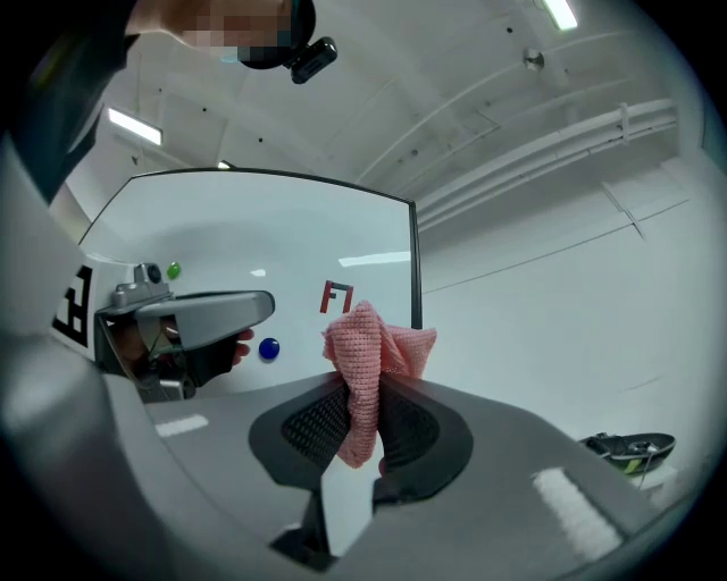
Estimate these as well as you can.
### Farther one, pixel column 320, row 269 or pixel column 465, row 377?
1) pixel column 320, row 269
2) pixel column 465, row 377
2

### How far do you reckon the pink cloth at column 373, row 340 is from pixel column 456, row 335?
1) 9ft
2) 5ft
2

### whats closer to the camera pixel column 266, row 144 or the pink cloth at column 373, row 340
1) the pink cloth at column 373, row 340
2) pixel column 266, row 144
1

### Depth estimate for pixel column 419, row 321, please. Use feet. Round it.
1ft

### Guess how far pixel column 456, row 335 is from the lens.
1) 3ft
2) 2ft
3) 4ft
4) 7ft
3

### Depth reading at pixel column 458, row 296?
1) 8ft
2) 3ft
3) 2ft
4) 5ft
4

